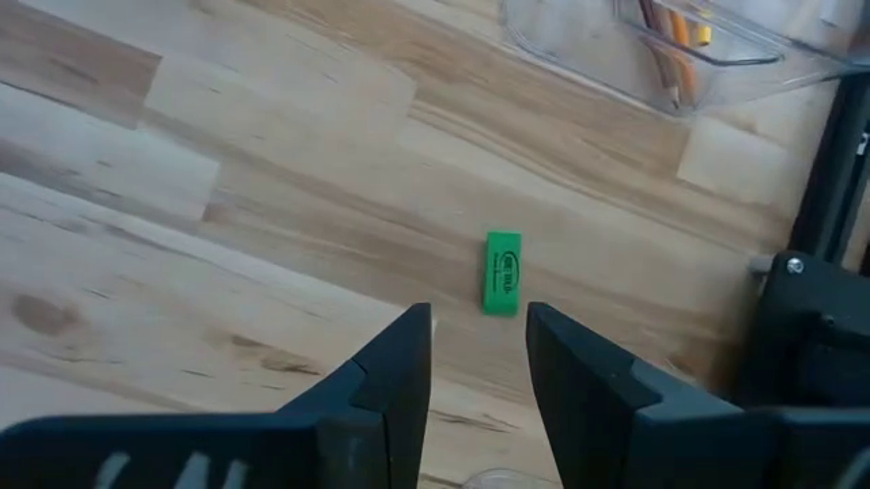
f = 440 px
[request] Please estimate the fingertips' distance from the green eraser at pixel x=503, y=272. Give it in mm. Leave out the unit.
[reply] 151
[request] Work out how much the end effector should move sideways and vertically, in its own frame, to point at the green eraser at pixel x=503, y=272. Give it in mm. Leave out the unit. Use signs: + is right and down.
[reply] [24, 49]
